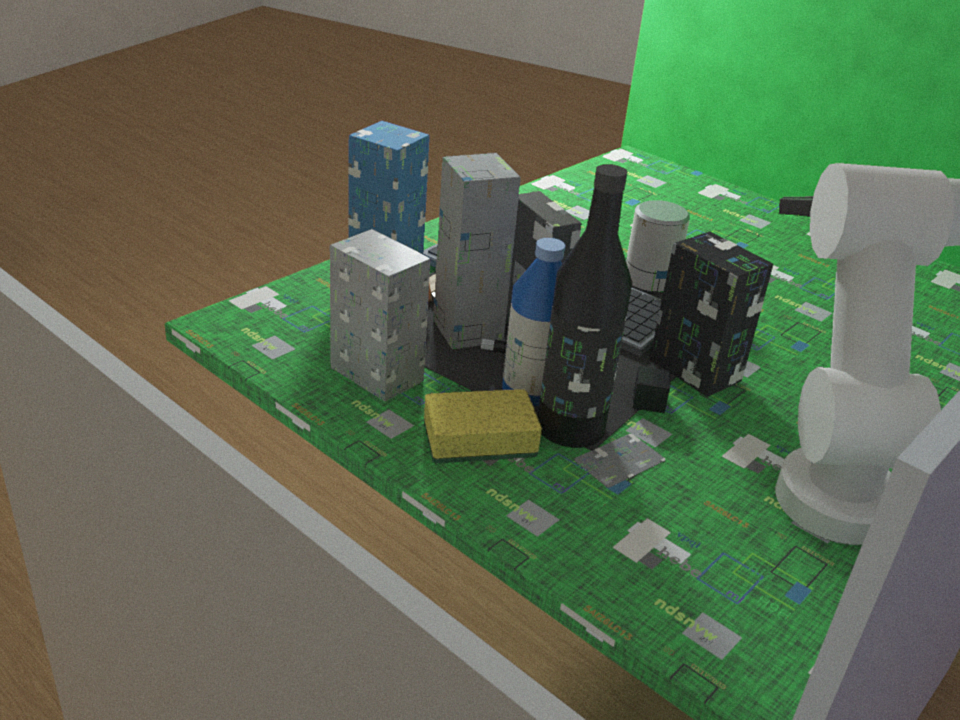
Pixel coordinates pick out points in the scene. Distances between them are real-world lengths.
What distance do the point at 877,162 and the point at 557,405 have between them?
0.816 meters

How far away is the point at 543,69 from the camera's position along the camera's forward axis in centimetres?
472.1

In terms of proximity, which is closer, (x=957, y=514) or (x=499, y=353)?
(x=957, y=514)

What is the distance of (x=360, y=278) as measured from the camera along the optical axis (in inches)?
40.74

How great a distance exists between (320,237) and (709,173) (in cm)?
160.5

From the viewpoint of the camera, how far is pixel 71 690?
1280 millimetres

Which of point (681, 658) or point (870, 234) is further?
point (870, 234)

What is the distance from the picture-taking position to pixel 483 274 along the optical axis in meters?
1.143

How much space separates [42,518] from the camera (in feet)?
3.550

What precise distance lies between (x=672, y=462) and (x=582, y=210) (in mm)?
632

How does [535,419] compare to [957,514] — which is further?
[535,419]

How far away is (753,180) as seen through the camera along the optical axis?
1.676 metres

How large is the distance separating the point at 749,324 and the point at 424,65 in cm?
380.4

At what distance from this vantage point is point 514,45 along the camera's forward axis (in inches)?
188.29

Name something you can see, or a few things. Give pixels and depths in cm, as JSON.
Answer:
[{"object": "block", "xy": [651, 389], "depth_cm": 109.3}]

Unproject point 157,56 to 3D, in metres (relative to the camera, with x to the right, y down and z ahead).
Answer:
(-1.467, -1.380, 4.432)

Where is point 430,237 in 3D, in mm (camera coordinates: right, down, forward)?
(-73, -181, 1441)

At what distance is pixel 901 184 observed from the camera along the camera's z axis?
2.961 feet
